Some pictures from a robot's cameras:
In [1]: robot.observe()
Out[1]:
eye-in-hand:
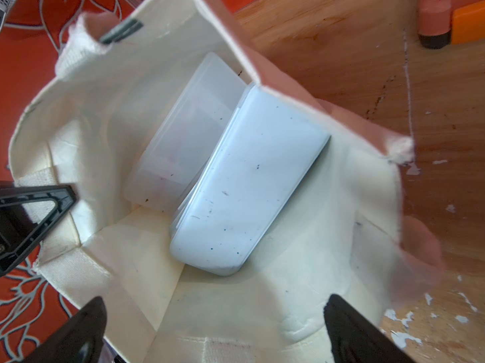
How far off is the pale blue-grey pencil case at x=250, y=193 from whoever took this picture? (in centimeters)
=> It's 23.0 cm away.
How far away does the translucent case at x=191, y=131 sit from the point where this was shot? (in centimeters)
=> Estimated at 25.6 cm.
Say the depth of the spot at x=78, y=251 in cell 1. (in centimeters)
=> It's 17.2 cm away.
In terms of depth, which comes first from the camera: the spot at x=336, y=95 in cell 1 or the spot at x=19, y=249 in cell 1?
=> The spot at x=19, y=249 in cell 1.
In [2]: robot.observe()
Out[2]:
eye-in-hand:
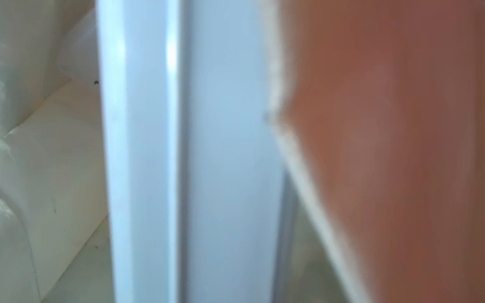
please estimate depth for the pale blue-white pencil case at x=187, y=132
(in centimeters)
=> Its depth is about 4.9 cm.
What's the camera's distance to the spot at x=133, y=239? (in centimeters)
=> About 5.3 cm.
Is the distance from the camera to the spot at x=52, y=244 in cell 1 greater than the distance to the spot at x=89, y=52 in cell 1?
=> Yes.
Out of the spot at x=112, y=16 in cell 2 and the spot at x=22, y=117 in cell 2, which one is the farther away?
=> I'd go with the spot at x=22, y=117 in cell 2.
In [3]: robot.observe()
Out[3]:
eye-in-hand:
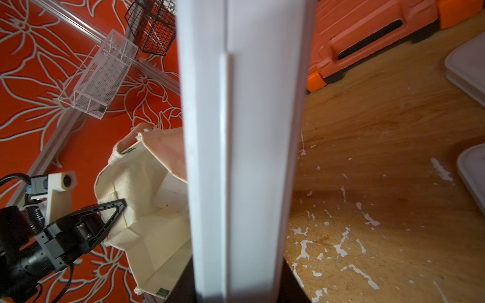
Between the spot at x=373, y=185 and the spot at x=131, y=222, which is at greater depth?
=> The farther one is the spot at x=131, y=222.
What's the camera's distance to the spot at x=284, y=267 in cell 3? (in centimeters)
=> Maybe 7.0 cm.
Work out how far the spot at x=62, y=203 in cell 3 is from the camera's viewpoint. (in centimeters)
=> I'd estimate 29.9 cm.
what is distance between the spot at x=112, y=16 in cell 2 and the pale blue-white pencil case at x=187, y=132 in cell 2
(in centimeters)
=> roughly 1.9 cm
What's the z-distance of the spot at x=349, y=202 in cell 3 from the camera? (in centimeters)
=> Around 24.4 cm.
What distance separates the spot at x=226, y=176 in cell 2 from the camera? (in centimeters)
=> 5.2 cm, roughly.
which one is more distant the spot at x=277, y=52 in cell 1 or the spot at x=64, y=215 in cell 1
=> My answer is the spot at x=277, y=52 in cell 1.
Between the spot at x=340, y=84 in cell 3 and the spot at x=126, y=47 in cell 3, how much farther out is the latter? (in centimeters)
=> Approximately 28.1 cm.
